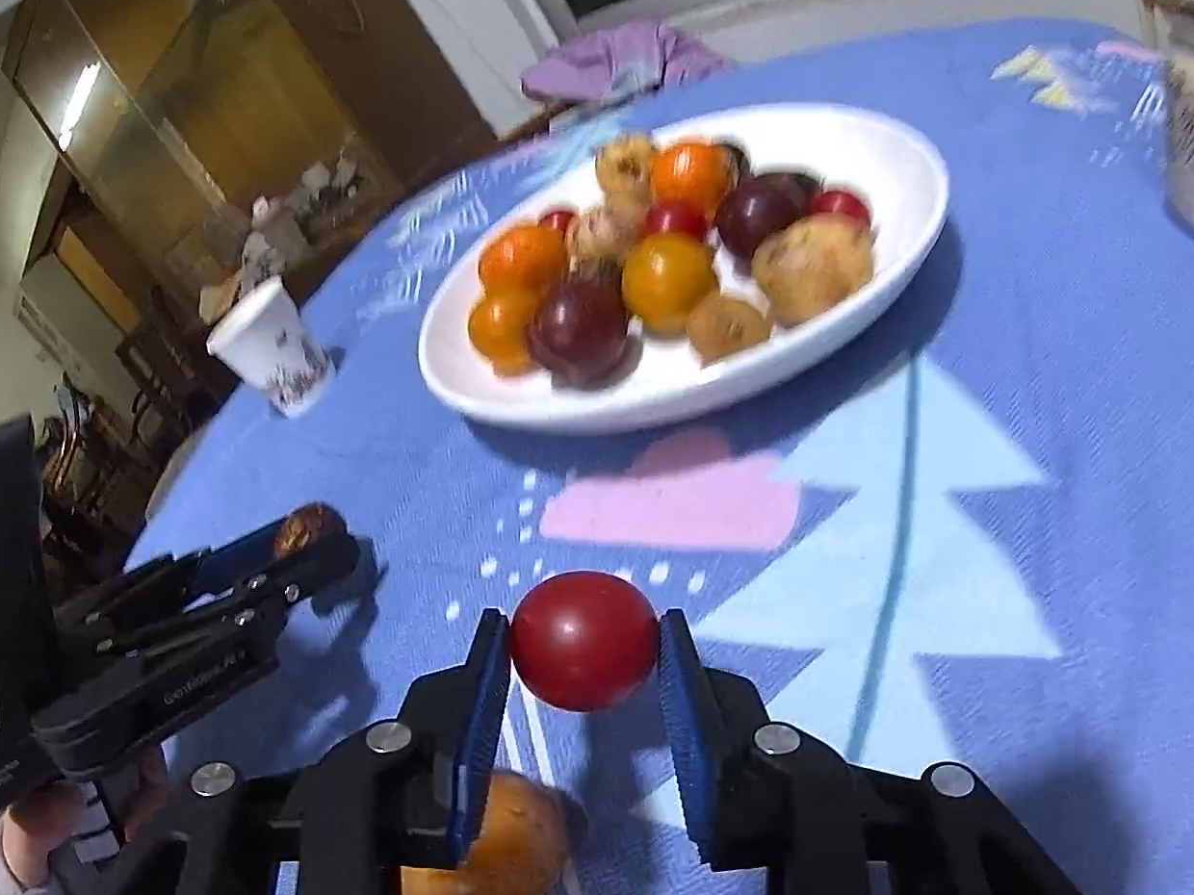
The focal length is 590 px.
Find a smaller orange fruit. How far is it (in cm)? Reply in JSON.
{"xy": [498, 322], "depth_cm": 24.3}
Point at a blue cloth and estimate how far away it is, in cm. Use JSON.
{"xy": [1044, 535], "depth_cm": 12.3}
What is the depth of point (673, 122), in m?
0.420
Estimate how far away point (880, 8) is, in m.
0.830
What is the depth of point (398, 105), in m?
1.098
